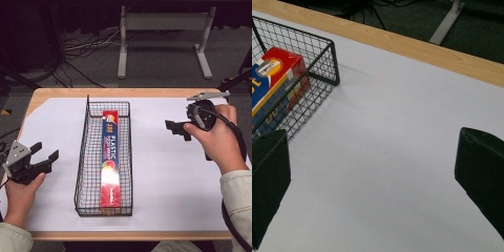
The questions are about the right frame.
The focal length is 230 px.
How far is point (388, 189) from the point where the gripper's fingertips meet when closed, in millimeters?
164

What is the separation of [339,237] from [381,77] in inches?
9.09

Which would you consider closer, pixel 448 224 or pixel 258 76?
pixel 448 224

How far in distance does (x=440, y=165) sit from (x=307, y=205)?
0.162 metres

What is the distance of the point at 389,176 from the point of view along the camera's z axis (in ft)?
0.887

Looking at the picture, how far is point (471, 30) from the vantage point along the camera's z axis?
149.0 centimetres

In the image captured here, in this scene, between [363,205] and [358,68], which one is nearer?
[363,205]

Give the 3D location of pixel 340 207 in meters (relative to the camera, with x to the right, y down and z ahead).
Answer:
(-0.041, 0.090, 0.248)

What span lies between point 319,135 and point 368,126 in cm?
6.5

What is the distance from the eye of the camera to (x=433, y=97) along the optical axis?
1.104ft

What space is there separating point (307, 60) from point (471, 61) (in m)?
0.279

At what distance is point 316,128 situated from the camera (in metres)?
0.301

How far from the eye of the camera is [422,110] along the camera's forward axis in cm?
32.3

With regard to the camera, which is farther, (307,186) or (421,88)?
(421,88)

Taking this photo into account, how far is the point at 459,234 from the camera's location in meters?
0.243

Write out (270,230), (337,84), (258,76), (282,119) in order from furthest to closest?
(337,84) > (282,119) > (258,76) > (270,230)

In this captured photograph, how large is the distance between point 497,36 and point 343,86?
1.448 m

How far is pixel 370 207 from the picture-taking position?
0.821ft

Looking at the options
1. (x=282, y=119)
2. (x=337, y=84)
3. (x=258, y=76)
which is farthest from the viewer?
(x=337, y=84)

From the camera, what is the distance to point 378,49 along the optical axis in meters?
0.389

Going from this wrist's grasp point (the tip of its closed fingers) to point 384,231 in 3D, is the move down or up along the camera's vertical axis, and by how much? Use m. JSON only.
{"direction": "down", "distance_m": 0.103}

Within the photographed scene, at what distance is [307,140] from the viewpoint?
11.45 inches

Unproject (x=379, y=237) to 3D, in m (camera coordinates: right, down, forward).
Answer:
(0.001, 0.115, 0.235)

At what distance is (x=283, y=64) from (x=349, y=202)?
0.626 ft

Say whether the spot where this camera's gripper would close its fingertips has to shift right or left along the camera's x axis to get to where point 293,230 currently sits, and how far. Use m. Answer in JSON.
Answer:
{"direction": "left", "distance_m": 0.086}

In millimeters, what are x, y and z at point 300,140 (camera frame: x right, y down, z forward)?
(-101, 19, 291)

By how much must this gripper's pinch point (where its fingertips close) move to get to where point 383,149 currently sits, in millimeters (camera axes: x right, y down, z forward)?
(10, 23, 176)
